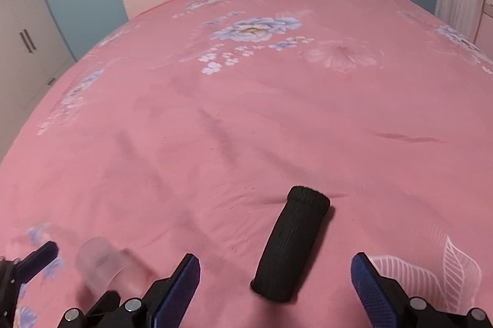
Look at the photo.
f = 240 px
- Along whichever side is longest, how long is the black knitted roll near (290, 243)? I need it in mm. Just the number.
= 84
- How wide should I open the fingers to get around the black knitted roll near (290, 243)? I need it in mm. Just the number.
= 33
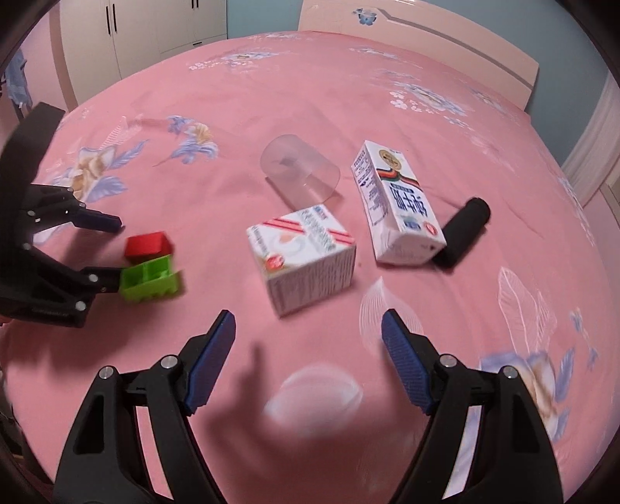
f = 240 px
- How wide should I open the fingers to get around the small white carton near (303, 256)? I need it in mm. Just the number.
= 54
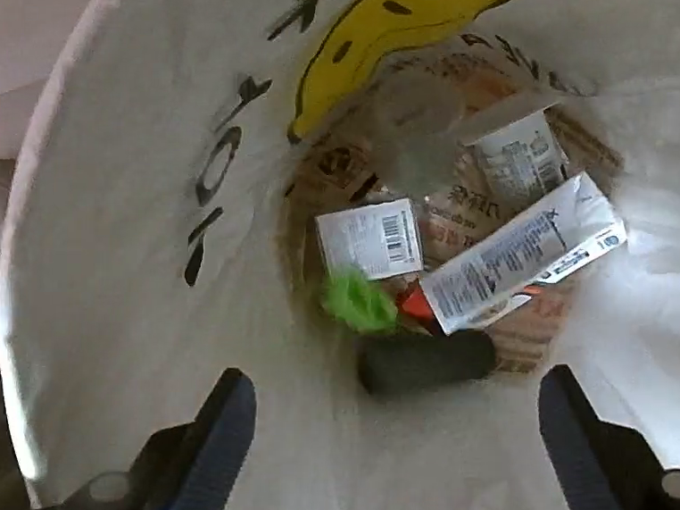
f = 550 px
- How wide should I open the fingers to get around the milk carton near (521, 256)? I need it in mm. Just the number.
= 40
